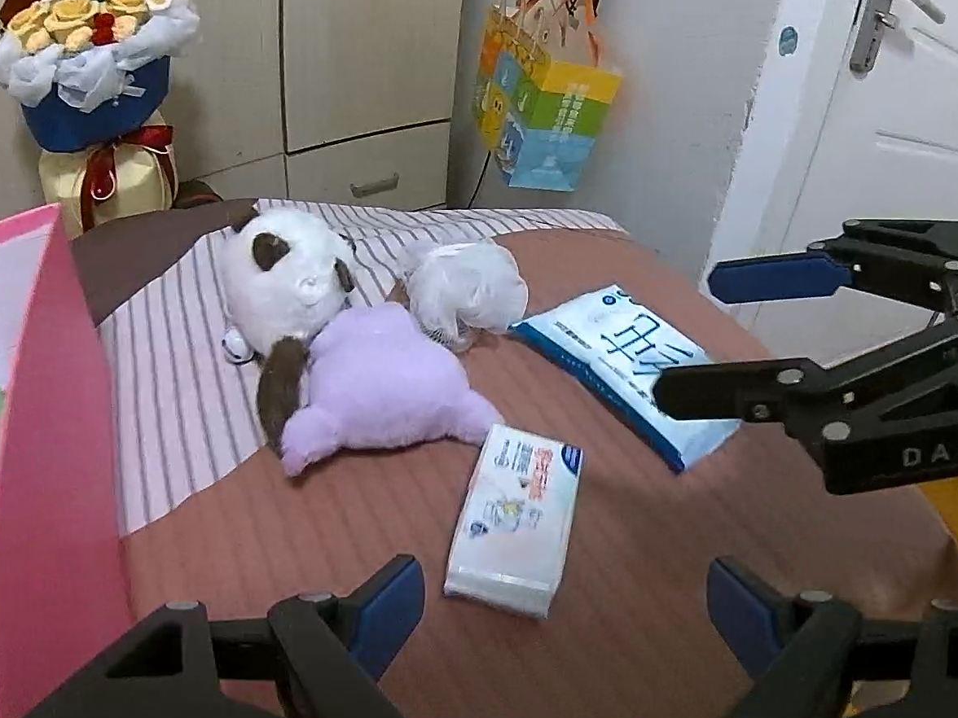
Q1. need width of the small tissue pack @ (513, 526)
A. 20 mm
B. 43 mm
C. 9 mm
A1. B.

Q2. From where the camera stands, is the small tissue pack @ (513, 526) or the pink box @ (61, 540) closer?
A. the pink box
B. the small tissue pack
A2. A.

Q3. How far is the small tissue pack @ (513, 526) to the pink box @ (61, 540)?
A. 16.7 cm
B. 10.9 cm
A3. A.

